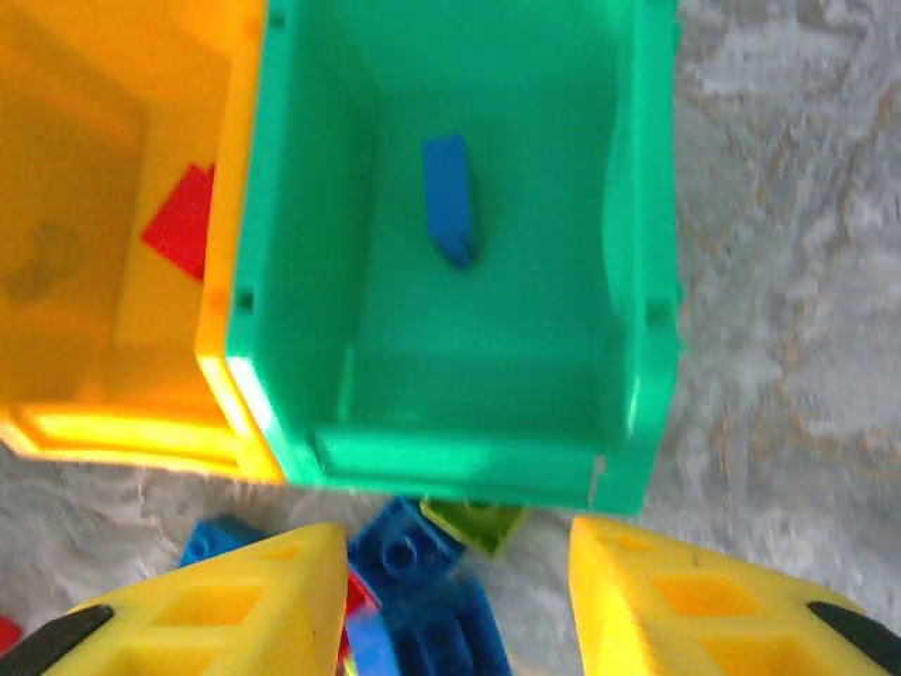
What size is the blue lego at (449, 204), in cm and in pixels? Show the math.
Real size ≈ 4.8 cm
Endpoints: (445, 136), (454, 266)
Apparent size = √((454 − 445)² + (266 − 136)²) = 130 px
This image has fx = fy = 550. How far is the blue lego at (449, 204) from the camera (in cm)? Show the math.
Depth = focal length × real size / apparent size = 550 × 4.8 / 130 = 20.3 cm
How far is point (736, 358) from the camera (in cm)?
20.2
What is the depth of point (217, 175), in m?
0.167
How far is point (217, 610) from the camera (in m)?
0.072
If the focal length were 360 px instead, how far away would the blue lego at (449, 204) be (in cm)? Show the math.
Depth = focal length × real size / apparent size = 360 × 4.8 / 130 = 13.3 cm
